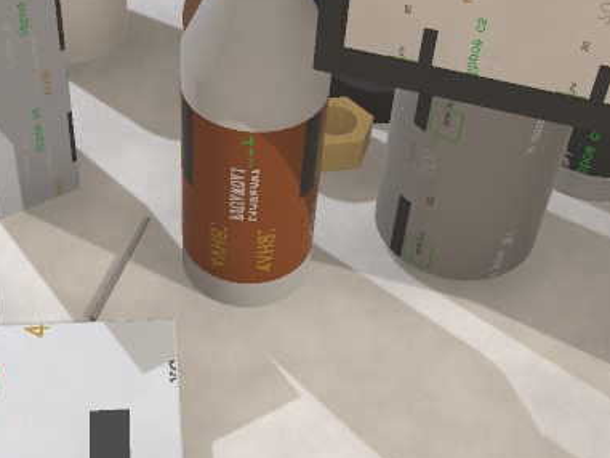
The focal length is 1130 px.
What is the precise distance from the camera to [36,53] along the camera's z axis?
449 mm

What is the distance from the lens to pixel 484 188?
44.4cm

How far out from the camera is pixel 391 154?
0.468 m

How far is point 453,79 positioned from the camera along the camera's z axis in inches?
13.56

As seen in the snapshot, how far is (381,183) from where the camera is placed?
0.488m

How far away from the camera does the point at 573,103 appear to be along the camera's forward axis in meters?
0.339
